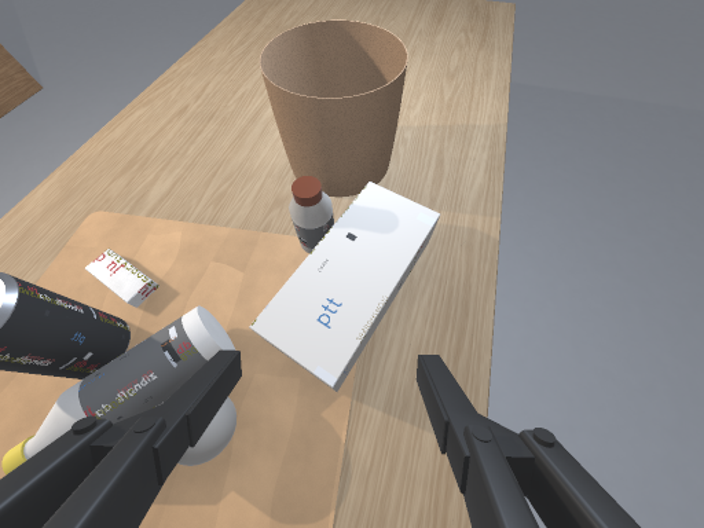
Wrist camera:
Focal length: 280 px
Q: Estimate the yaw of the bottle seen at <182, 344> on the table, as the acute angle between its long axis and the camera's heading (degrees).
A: 53°.
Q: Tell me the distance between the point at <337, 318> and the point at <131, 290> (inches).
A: 9.6 inches.
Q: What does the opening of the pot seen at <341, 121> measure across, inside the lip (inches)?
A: 6.3 inches.
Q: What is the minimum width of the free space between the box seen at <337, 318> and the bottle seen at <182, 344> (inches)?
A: 1.2 inches.
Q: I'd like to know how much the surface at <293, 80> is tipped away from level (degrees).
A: 89°.
